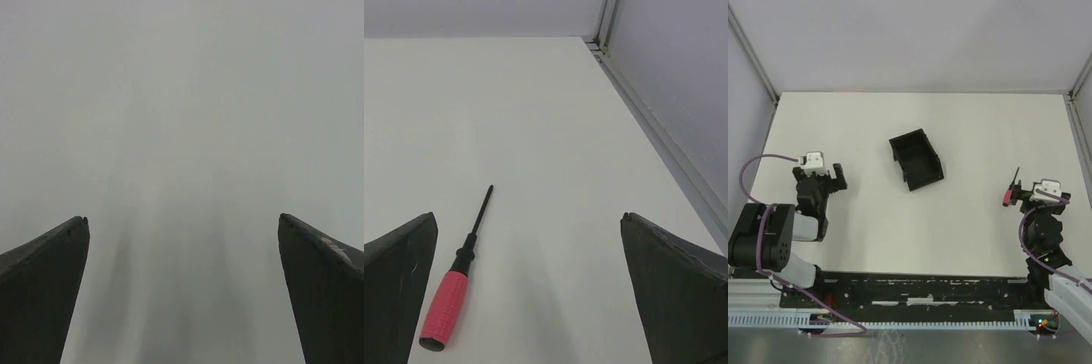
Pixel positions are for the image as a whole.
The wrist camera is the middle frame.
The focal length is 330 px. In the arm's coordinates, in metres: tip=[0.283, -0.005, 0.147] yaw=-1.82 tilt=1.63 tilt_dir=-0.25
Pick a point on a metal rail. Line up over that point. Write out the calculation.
Metal rail: pixel (666, 144)
Spot straight below the gripper: (514, 327)
Gap right in the picture ~ 0.200 m
Gap up in the picture ~ 0.250 m
Picture right, in the arm's axes = (cos(yaw), sin(yaw)) = (cos(-1.82), sin(-1.82)) = (-0.247, -0.969)
Picture up, in the arm's axes = (-sin(yaw), cos(yaw)) = (0.969, -0.247)
Move = gap right * picture right + gap up * picture up = 0.200 * (-0.247, -0.969) + 0.250 * (0.969, -0.247) = (0.193, -0.256) m
Target = tip + move = (0.283, -0.005) + (0.193, -0.256) = (0.476, -0.261) m
Distance to move = sqrt(0.193**2 + (-0.256)**2) = 0.321 m
Lined up already (within 0.02 m)? 0.321 >= 0.02, so no
